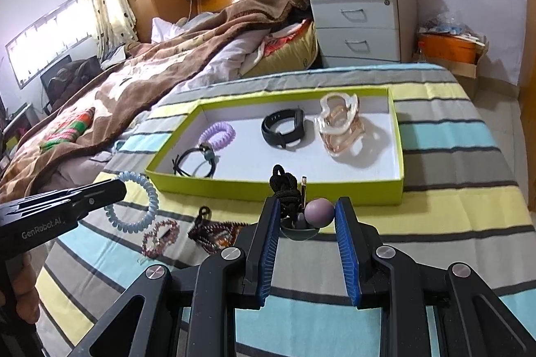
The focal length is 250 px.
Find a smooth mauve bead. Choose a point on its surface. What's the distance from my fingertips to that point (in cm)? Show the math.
Where the fingertips would meet: at (307, 211), depth ~ 12.9 cm
Smooth mauve bead: at (319, 211), depth ~ 11.7 cm
Ahead = object depth - fingertip depth = 11.7 - 12.9 = -1.2 cm
Right of the fingertips ~ 0.6 cm
Down from the fingertips ~ -0.3 cm
Distance = sqrt(ahead**2 + right**2 + down**2) = sqrt((-1.2)**2 + 0.6**2 + (-0.3)**2) = 1.4 cm
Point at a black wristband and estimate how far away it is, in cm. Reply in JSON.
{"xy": [273, 139], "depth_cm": 28.8}
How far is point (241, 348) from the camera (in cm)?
13.0
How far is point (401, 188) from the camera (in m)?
0.19
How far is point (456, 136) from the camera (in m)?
0.25
